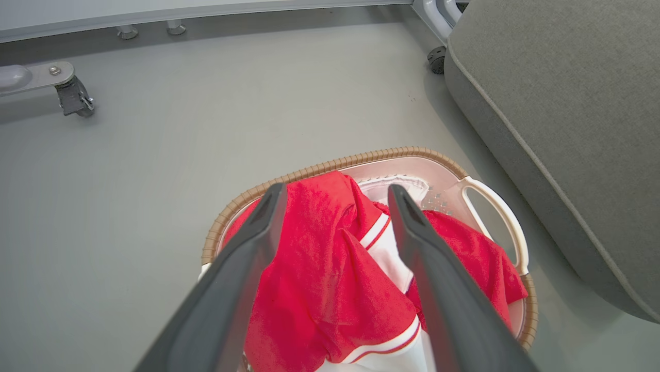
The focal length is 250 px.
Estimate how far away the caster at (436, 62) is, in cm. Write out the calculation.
Actual size: about 6.0 cm
Opposite edges: (436, 48), (436, 74)
Size in the image = 74 - 48 = 26 px
Depth = focal length * actual size / size in the image = 250 * 6.0 / 26 = 57.7 cm
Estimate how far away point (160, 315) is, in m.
0.306
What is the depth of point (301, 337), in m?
0.229
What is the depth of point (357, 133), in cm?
47.8
